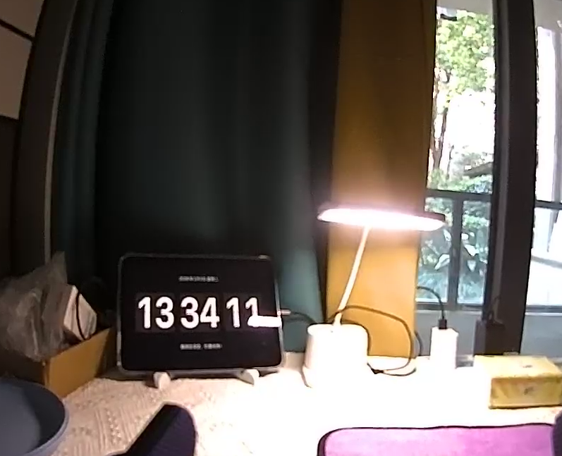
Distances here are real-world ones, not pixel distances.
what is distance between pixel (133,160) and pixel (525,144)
71.2 cm.

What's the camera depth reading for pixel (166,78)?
67.1 cm.

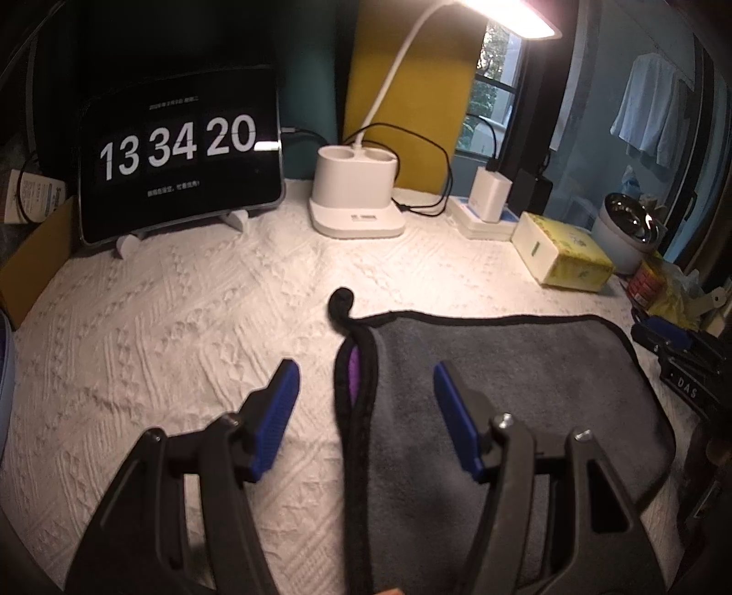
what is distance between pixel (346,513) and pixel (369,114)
33.9 cm.

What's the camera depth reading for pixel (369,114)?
26.0 cm.

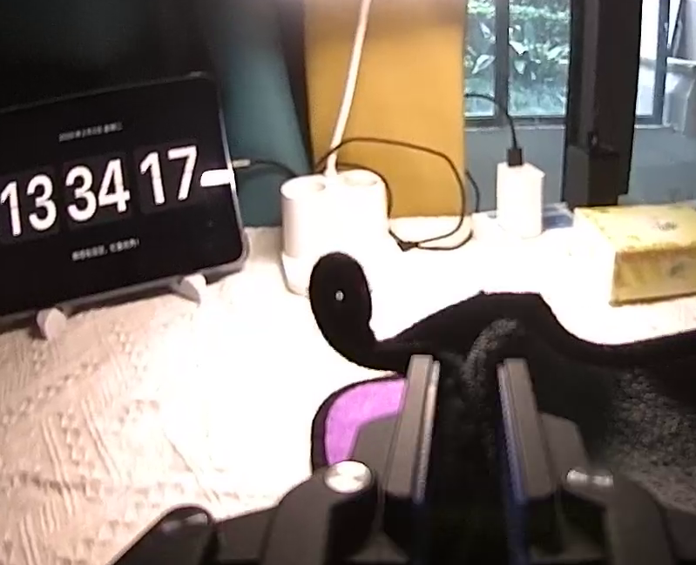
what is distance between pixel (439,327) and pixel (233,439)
19.2 cm.

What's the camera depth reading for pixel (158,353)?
37.0 cm.

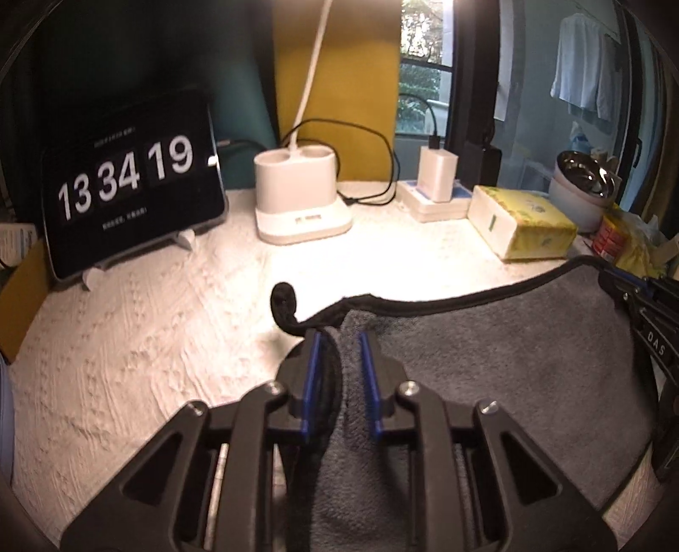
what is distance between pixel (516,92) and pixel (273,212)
232.2 cm.

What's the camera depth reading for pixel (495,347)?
14.3 cm.

